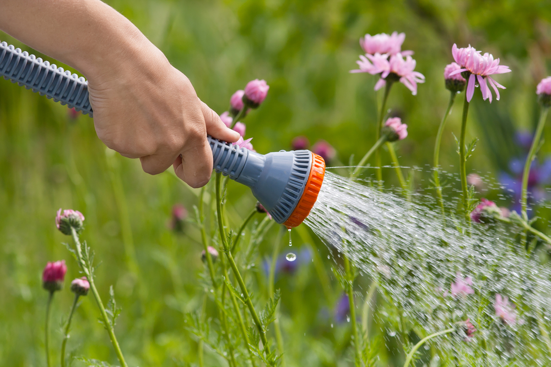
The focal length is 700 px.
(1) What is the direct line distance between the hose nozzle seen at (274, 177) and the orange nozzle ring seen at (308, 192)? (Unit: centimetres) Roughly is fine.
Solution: 3 centimetres
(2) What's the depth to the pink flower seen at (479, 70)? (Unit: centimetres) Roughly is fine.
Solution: 53 centimetres
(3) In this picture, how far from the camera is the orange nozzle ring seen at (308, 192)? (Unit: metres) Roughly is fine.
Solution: 0.50 metres
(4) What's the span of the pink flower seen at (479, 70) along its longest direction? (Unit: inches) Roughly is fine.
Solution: 2 inches
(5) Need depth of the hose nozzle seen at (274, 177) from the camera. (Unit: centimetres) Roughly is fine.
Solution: 51 centimetres
